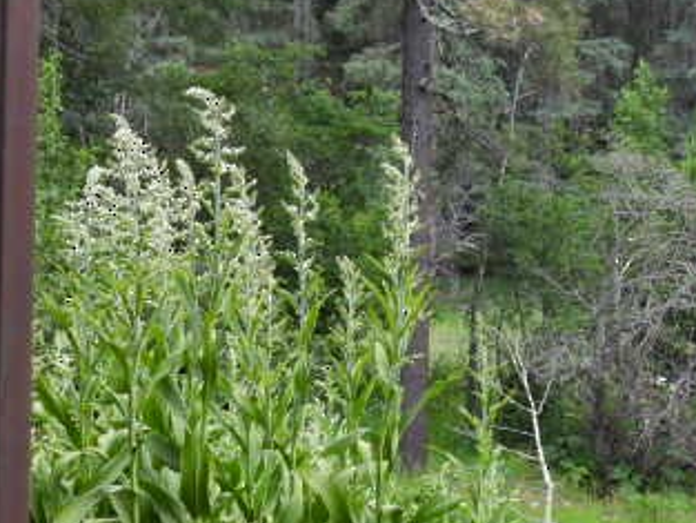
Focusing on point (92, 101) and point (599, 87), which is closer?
point (92, 101)

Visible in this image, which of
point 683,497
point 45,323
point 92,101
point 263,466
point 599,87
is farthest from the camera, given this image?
point 599,87

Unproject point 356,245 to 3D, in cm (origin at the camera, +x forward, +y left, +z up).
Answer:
(1811, -10, 16)

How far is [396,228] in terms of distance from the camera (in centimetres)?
417

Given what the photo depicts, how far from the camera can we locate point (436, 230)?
17.3m

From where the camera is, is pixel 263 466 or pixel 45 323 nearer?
pixel 263 466

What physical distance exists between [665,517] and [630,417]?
8.56 ft

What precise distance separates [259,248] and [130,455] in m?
0.90

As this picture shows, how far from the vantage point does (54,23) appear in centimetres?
1623

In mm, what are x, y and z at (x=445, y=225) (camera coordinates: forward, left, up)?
(17518, -1008, 366)

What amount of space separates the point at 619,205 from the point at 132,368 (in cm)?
1229

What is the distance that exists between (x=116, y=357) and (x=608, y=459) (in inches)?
413

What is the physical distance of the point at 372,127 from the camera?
1941 cm

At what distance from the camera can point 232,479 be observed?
4.17 metres

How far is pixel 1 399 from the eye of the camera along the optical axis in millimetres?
3118

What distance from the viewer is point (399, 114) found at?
62.8 feet

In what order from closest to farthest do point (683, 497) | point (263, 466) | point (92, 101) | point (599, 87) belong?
1. point (263, 466)
2. point (683, 497)
3. point (92, 101)
4. point (599, 87)

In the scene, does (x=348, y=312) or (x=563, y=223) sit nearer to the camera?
(x=348, y=312)

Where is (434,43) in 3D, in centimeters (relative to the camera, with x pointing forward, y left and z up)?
(1746, -89, 223)

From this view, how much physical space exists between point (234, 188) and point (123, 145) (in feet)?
1.01

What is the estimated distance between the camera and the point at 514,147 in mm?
19352

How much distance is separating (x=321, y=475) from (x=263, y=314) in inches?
19.8

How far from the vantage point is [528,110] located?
28236mm
